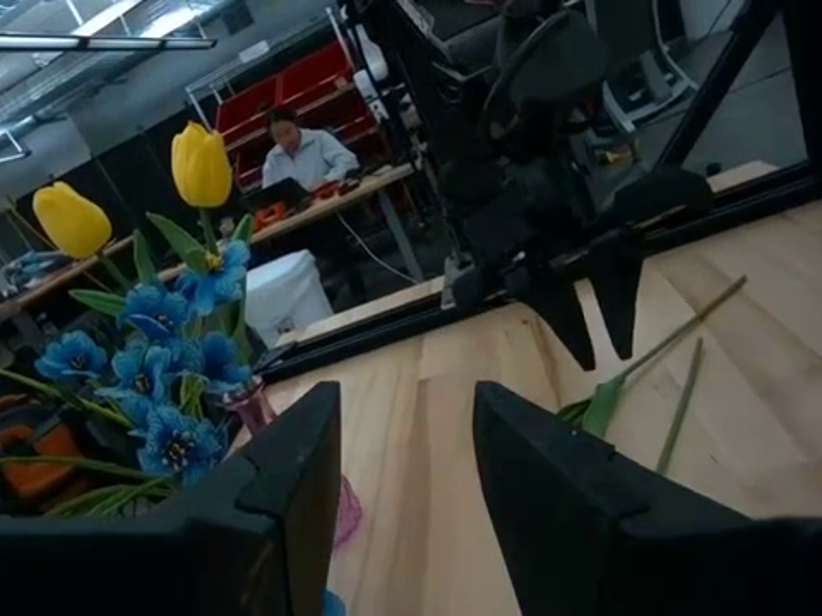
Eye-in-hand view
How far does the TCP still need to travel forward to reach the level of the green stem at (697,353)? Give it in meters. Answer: 0.324 meters.
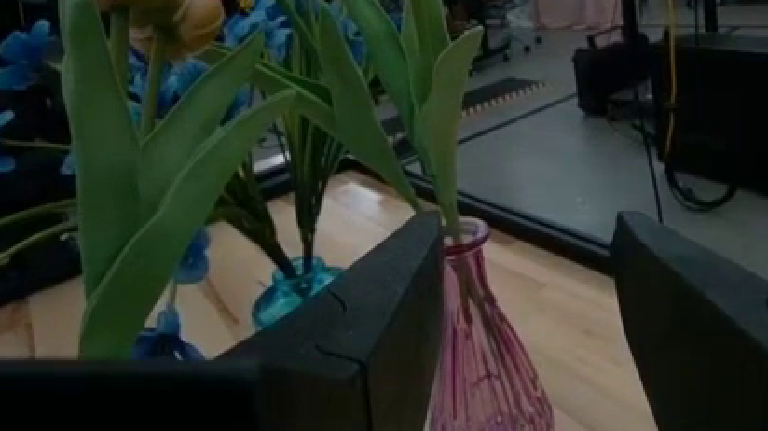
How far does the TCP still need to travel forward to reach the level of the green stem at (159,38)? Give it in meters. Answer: 0.095 meters.
